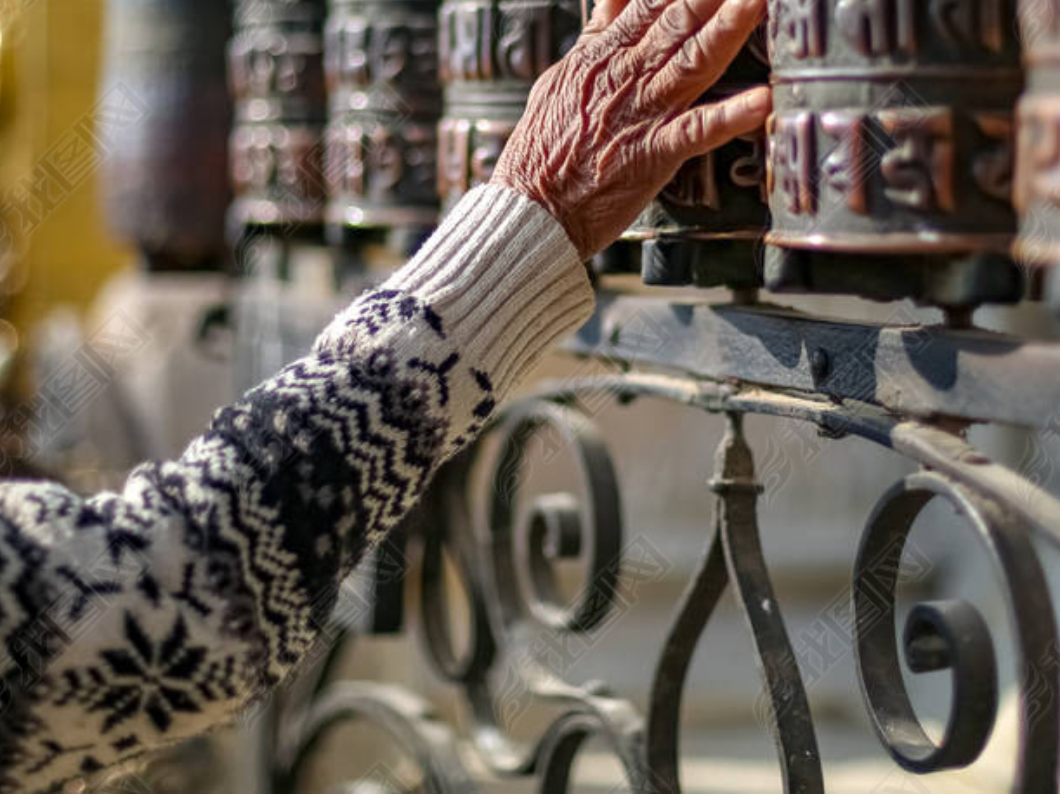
What's the depth of the prayer wheel base at (899, 276) in this frame? Measure in feet.
About 4.2 ft from the camera.
If I drew a straight line from the white ribbed cuff at (502, 283) to the prayer wheel base at (899, 276), how long would it be? Measure in feet.
My estimate is 0.7 ft.
how far the spot at pixel (852, 153) from the spot at pixel (986, 122)
Measure in feet.
It's about 0.2 ft.
what depth is the white ribbed cuff at
Measure in feet.
4.7 ft or so.
distance from the spot at pixel (594, 210) to the spot at pixel (961, 26)? Measure in feet.
They're about 0.8 ft apart.
Depth reading at the spot at pixel (961, 26)? Measure in feet.
I'd estimate 4.1 ft.
From the camera, how far is the spot at pixel (986, 122)? Measure in feet.
4.1 ft.
